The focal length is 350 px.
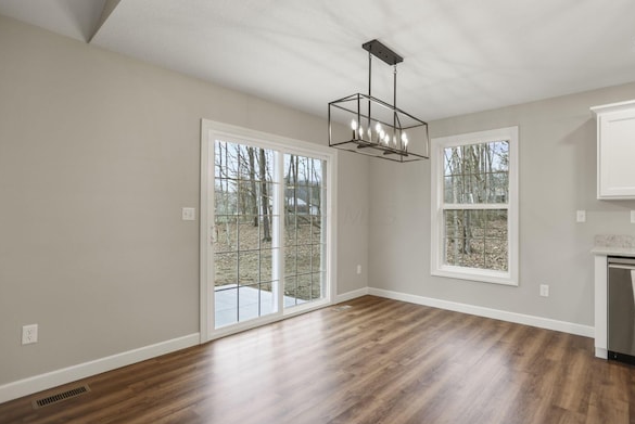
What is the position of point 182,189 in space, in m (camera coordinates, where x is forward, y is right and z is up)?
(3.20, -1.23, 0.21)

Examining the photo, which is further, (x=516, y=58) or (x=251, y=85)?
(x=251, y=85)

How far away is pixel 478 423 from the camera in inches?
79.2

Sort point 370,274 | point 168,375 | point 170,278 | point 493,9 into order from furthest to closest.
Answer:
point 370,274
point 170,278
point 168,375
point 493,9

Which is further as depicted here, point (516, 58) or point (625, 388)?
point (516, 58)

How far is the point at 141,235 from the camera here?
2.94 metres

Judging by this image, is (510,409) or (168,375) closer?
(510,409)

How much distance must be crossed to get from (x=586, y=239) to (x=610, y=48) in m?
1.81

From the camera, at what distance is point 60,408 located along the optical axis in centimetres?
222

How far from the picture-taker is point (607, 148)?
3096 mm

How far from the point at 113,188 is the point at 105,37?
111 centimetres

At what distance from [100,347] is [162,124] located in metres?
1.88

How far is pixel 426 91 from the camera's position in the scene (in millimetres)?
3570

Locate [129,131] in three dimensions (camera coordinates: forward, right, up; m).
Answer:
(2.88, -1.54, 0.66)

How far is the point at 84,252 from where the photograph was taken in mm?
2639

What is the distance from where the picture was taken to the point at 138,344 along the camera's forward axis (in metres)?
2.92

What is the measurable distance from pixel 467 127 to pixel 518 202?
1.12 meters

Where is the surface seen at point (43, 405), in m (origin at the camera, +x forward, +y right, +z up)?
(2.25, -1.75, -1.23)

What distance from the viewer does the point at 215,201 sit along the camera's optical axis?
11.3ft

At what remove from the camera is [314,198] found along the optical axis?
4.56 m

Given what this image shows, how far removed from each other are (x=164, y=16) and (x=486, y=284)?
4143 millimetres

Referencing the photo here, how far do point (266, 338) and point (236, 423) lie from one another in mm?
1384

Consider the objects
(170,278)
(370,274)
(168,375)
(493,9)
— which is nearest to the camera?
(493,9)
